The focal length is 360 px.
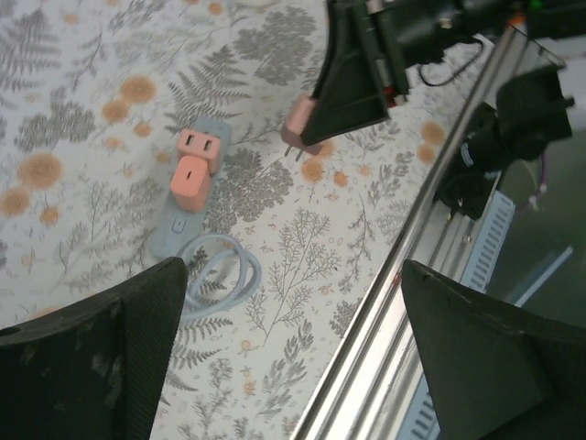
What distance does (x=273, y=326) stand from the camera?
39.1 centimetres

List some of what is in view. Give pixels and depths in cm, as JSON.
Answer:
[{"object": "strip", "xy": [176, 231], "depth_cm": 37.0}]

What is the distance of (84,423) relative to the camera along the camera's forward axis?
7.9 cm

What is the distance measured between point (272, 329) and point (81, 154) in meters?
0.291

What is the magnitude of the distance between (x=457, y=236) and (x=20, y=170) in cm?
53.0

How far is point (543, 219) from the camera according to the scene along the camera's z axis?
0.525 meters

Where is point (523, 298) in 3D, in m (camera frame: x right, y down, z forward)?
(0.312, 0.104, 0.474)

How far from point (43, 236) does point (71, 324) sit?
1.166 feet

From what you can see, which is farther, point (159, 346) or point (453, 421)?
point (159, 346)

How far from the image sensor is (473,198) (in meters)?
0.495

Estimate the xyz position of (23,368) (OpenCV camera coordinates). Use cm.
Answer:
(-4.5, 2.5, 6.1)

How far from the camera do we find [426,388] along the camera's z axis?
1.338ft

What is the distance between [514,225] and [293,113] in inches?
14.76

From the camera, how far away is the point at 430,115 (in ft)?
1.770

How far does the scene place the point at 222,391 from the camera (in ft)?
1.181

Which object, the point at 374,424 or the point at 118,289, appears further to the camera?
the point at 374,424

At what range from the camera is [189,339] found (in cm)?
36.8
